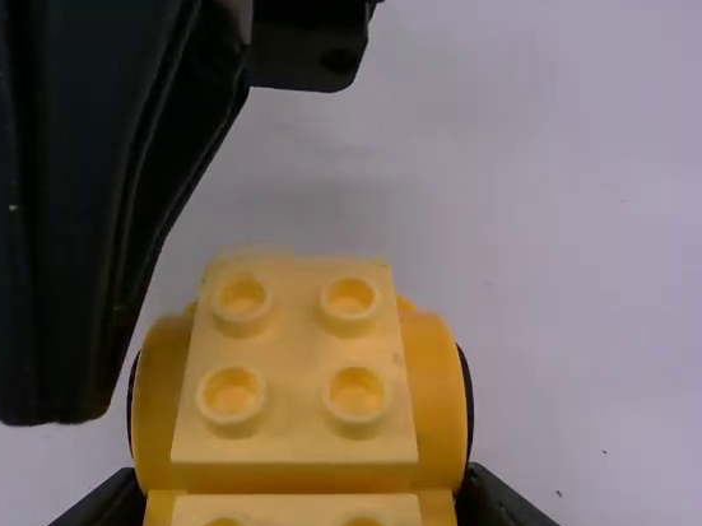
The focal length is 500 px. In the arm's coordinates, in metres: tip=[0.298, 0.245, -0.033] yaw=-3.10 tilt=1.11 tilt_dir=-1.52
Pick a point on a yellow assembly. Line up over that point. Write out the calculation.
Yellow assembly: pixel (292, 433)
Where the gripper would land: (299, 494)
Error right in the image ≈ -0.001 m
Error up in the image ≈ -0.002 m
Image right, in the arm's axes = (cos(yaw), sin(yaw)) = (cos(-3.10), sin(-3.10)) = (-0.999, -0.042)
Image up, in the arm's axes = (-sin(yaw), cos(yaw)) = (0.042, -0.999)
Move = error right * image right + error up * image up = -0.001 * (-0.999, -0.042) + (-0.002) * (0.042, -0.999) = (0.001, 0.002) m
New position = tip + move = (0.298, 0.245) + (0.001, 0.002) = (0.299, 0.247) m
Length of the move = sqrt(0.001^2 + 0.002^2) = 0.002 m
Lined up already (within 0.02 m)? 0.002 < 0.02, so yes
